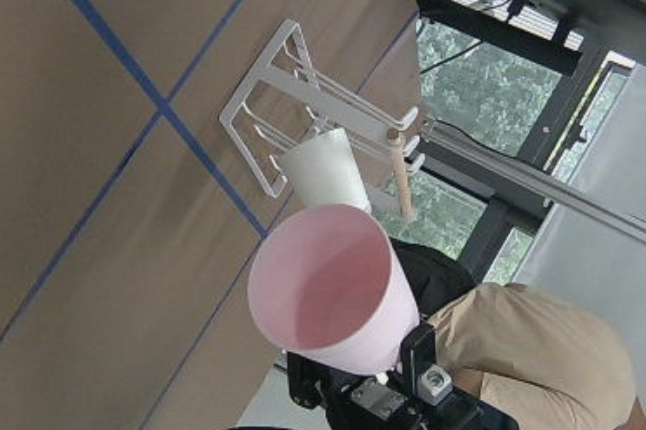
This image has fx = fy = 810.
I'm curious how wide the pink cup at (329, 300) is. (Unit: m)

approximately 0.096 metres

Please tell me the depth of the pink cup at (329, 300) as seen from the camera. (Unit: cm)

approximately 45.3 centimetres

